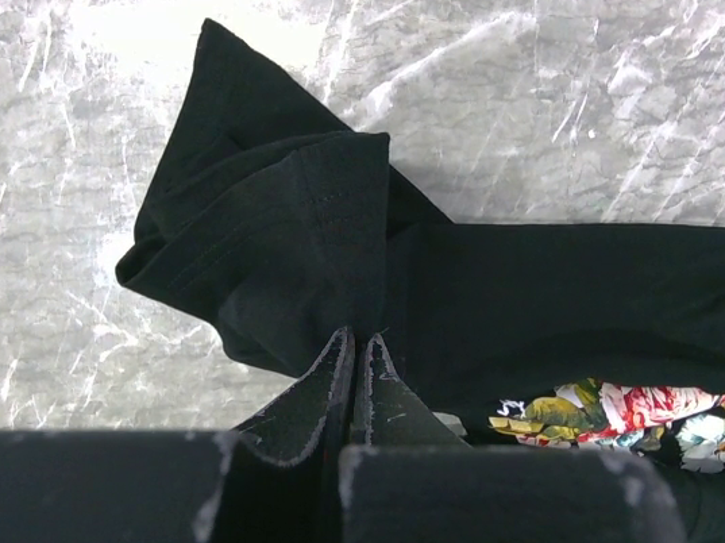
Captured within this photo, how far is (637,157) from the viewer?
0.979 feet

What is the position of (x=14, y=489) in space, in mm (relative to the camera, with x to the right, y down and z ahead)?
(-21, 13, 32)

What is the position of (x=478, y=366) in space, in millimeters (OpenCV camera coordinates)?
(72, 59, 323)

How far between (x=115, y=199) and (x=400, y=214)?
0.153 meters

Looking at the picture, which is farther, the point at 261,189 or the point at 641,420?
the point at 641,420

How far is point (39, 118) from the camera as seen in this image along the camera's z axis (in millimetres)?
270

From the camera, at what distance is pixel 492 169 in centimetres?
29.4

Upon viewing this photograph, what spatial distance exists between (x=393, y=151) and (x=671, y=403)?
8.92 inches

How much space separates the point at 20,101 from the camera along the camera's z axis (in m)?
0.267

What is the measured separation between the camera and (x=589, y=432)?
299 mm

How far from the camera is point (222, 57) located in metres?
0.269

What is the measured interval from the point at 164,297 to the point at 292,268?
0.092 m

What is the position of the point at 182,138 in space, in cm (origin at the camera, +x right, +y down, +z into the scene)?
(-9.3, -6.9, 27.8)

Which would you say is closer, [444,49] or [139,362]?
[444,49]

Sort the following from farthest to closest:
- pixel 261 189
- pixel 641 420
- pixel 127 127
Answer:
pixel 641 420
pixel 127 127
pixel 261 189

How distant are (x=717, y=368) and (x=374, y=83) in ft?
0.914

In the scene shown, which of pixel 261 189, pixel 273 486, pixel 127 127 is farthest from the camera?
pixel 127 127

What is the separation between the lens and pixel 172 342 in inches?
12.13

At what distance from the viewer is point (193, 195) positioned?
0.905ft

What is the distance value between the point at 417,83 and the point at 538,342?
17.1cm

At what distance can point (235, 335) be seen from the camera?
289 millimetres

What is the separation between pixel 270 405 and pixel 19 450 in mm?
60

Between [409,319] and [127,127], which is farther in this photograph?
[409,319]
